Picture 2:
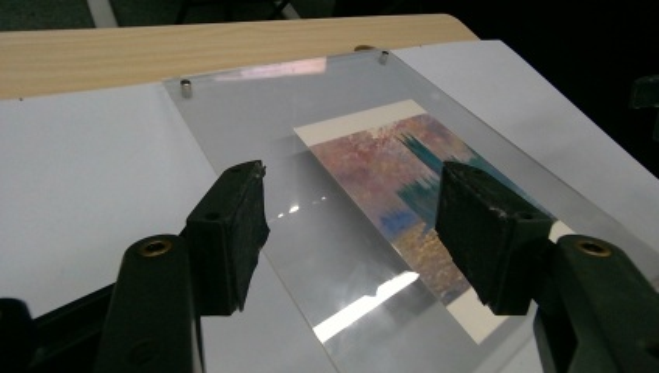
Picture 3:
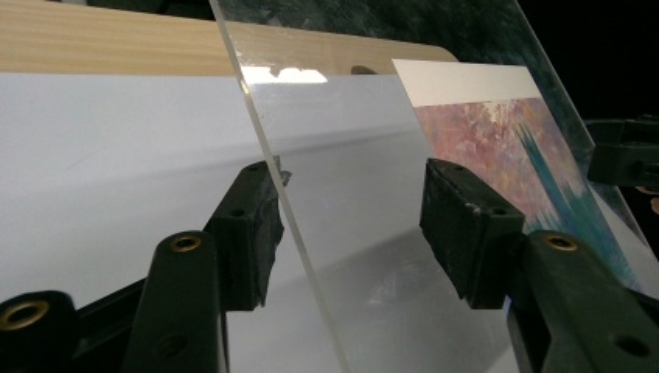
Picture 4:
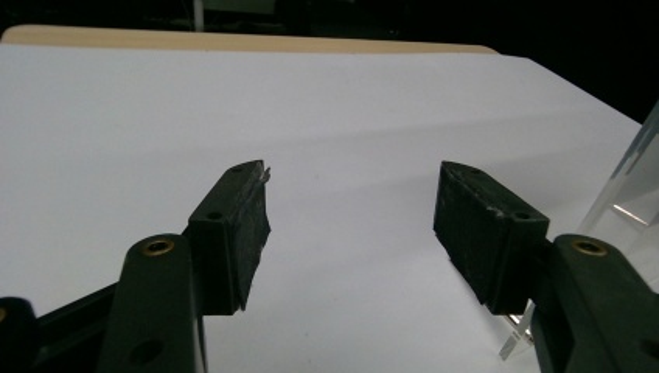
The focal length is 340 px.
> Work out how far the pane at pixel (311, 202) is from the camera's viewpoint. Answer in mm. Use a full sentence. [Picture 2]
The pane at pixel (311, 202) has a depth from the camera of 252mm.
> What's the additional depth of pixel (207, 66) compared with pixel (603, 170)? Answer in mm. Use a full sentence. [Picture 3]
The extra depth of pixel (207, 66) over pixel (603, 170) is 102mm.
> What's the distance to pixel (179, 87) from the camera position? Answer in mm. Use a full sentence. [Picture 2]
Pixel (179, 87) sits 277mm from the camera.
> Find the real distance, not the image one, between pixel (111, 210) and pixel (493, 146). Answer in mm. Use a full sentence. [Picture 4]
The estimated distance from pixel (493, 146) to pixel (111, 210) is 362mm.
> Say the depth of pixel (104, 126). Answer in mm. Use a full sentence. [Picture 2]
Looking through the camera, pixel (104, 126) is about 237mm away.
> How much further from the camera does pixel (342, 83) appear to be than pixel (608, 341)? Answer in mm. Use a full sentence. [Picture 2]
The range offset of pixel (342, 83) beyond pixel (608, 341) is 292mm.
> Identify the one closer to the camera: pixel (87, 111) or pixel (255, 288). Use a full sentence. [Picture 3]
Between pixel (87, 111) and pixel (255, 288), the lens is nearest to pixel (255, 288).
